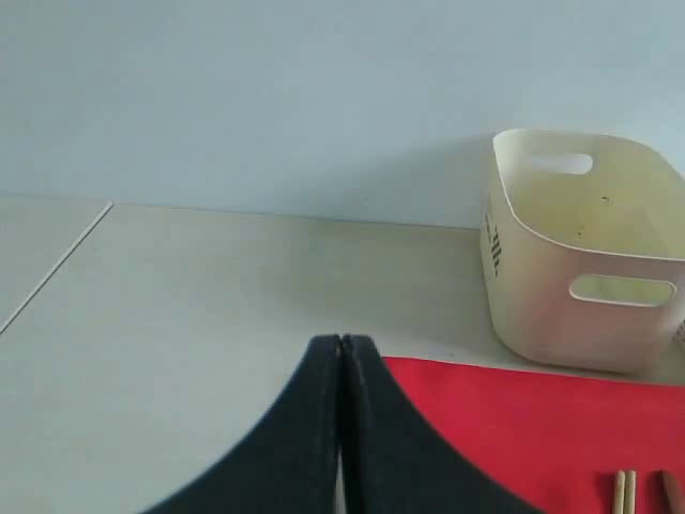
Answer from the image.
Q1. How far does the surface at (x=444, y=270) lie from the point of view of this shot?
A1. 0.615 m

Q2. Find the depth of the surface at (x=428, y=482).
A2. 0.065 m

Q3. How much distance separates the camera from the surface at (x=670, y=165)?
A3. 0.541 m

